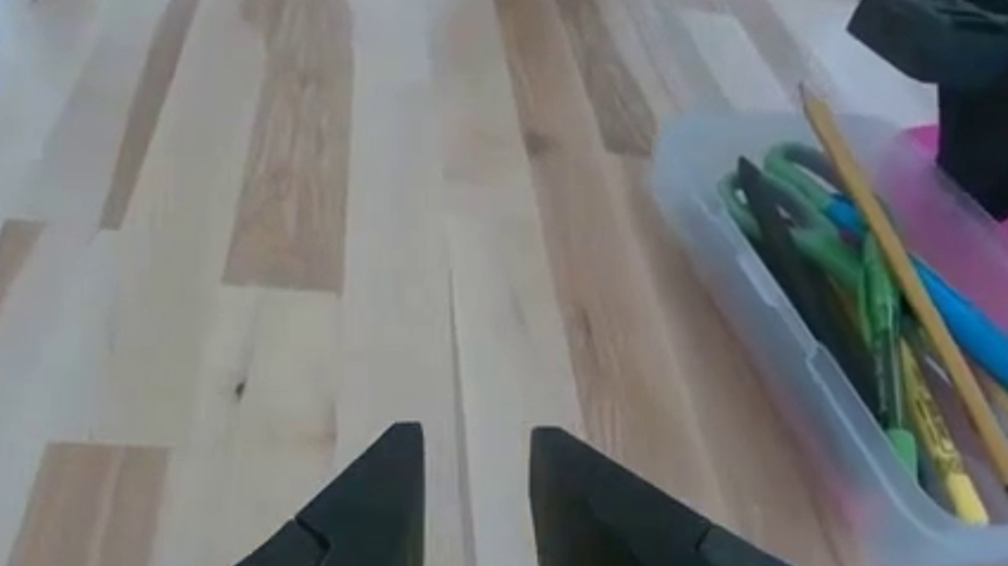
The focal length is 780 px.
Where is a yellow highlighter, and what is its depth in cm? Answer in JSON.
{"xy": [930, 424], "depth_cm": 27.4}
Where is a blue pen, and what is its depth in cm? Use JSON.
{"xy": [978, 331], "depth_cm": 29.1}
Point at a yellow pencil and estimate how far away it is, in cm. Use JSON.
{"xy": [876, 229], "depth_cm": 31.5}
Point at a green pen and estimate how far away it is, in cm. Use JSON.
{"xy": [876, 284], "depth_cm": 30.6}
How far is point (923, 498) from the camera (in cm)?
23.8
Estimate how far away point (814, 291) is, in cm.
31.2
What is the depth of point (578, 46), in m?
0.47
